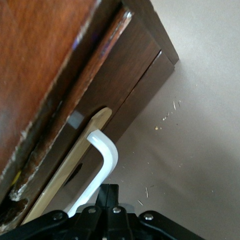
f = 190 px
Determine whether the drawer near x=125, y=85 is positioned farther from the camera than pixel x=180, y=41. Write 1 for yes and 0 for no.
0
Which is closer to where the photo was taken from, the white U-shaped handle near x=109, y=161 or pixel x=116, y=223?
Pixel x=116, y=223.
Where along the depth axis is pixel x=110, y=84, counting from the camera (cm)? A rough figure will do.
12 cm.
distance from camera to pixel x=177, y=173 (cm)? A rough figure will do.
28 cm.
How do pixel x=124, y=50 and pixel x=154, y=194 compare, which is closer to the camera?
Pixel x=124, y=50.
What distance separates pixel x=32, y=125 from the camera (cm)? A rough figure will do.
10 cm.
